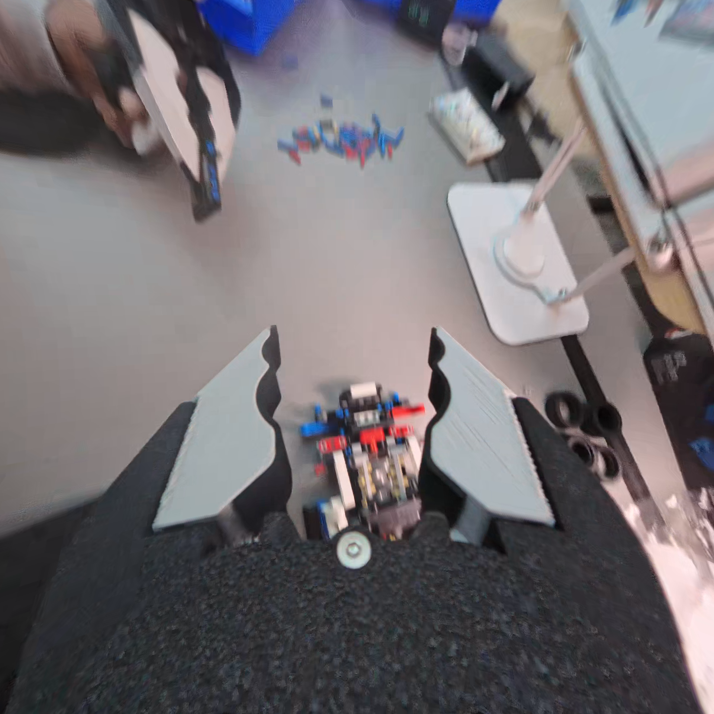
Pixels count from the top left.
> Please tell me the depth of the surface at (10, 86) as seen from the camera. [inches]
10.4 in
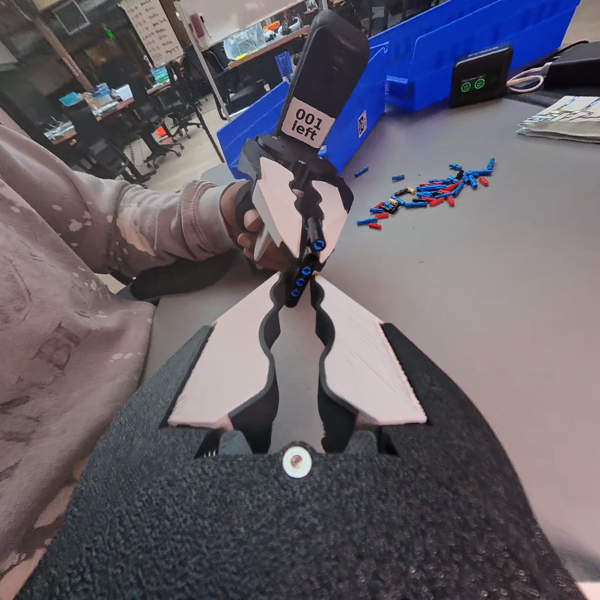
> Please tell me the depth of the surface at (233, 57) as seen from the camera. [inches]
88.5 in
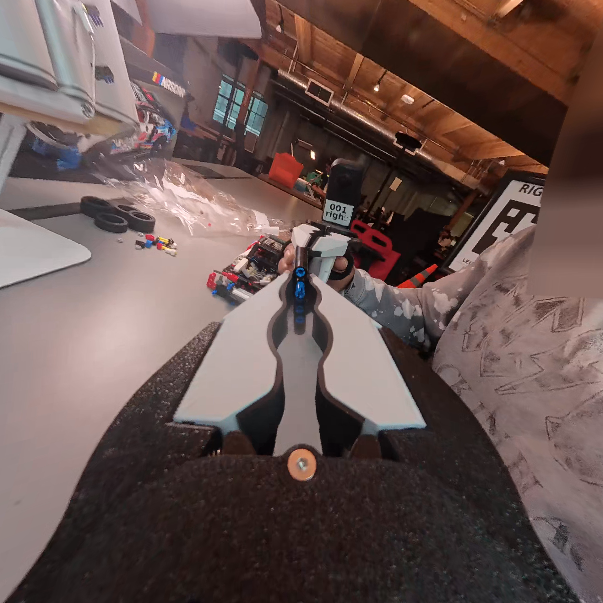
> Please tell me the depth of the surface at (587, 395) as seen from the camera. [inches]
7.8 in
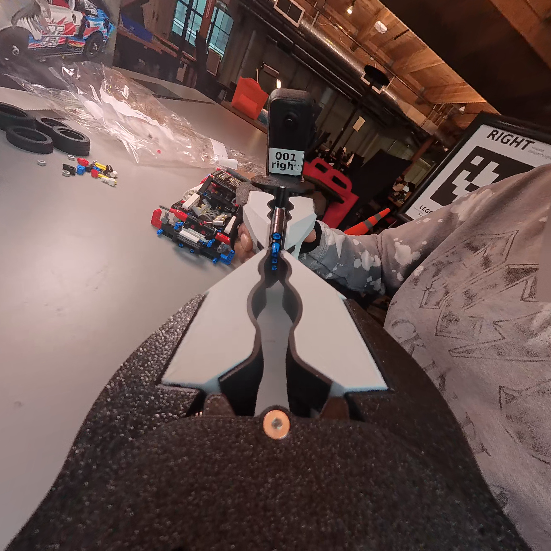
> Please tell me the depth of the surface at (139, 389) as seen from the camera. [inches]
2.5 in
